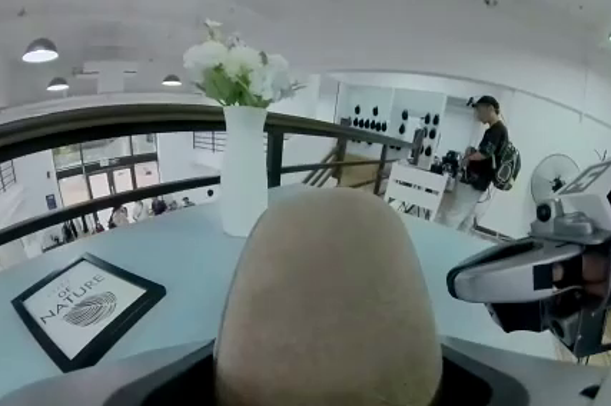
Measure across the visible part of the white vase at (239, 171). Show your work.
True span ≈ 7.8 cm
Opposite edges: (222, 171), (265, 171)
Span in pixels = 265 - 222 = 43 px
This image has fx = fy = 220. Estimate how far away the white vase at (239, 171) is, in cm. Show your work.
Distance from the camera = focal length × true span / span in pixels = 220 × 7.8 / 43 = 39.9 cm
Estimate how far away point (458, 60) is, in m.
2.280
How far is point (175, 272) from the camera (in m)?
0.284
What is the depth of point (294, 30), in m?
3.141
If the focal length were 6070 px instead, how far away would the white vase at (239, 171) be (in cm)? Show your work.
Distance from the camera = focal length × true span / span in pixels = 6070 × 7.8 / 43 = 1101.1 cm
